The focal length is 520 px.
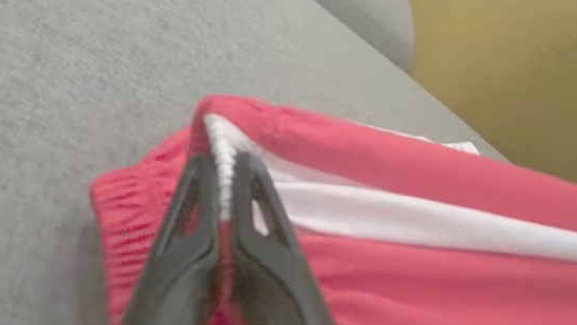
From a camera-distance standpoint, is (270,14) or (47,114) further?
(270,14)

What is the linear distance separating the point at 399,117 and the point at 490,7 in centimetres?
43.5

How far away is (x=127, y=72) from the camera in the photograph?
186mm

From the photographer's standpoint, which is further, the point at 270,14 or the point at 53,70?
the point at 270,14

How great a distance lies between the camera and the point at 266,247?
0.267ft

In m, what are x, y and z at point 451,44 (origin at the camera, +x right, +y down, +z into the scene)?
(0.223, -0.163, 0.729)

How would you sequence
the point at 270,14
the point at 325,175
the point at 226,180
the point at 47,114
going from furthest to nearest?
the point at 270,14, the point at 47,114, the point at 325,175, the point at 226,180

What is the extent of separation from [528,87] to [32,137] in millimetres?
649

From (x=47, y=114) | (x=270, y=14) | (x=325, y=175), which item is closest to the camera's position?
(x=325, y=175)

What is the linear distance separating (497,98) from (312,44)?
1.452 feet

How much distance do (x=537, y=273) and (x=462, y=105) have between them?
587mm

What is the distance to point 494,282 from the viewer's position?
146mm

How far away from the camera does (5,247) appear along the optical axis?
0.126 meters

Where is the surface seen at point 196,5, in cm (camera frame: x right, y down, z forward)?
(-4.5, -7.7, 24.4)

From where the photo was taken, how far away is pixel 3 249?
126 mm

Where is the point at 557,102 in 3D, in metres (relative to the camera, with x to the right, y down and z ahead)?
(0.333, -0.076, 0.677)

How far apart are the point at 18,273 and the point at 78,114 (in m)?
0.056

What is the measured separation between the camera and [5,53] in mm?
150

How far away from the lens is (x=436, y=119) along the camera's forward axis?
0.431 meters

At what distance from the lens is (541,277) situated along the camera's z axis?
0.500 ft

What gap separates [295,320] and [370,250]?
0.211ft

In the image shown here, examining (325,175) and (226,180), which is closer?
(226,180)

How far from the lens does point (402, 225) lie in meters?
0.134
